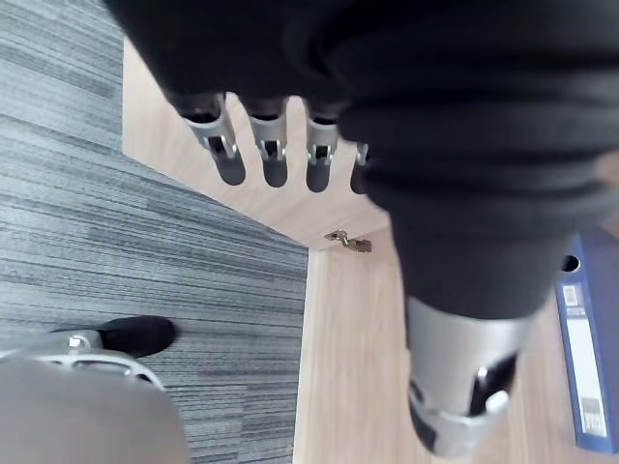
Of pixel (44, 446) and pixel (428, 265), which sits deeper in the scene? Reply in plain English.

Pixel (44, 446) is the farther one.

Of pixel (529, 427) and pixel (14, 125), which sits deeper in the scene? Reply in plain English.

Pixel (14, 125) is the farther one.

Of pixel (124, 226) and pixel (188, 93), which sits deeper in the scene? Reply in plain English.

Pixel (124, 226) is the farther one.

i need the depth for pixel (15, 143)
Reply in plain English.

Somewhere near 18.2 inches.

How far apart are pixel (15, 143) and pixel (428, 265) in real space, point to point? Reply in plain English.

Approximately 26.3 inches.

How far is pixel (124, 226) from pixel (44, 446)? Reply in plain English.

The distance is about 16.8 inches.

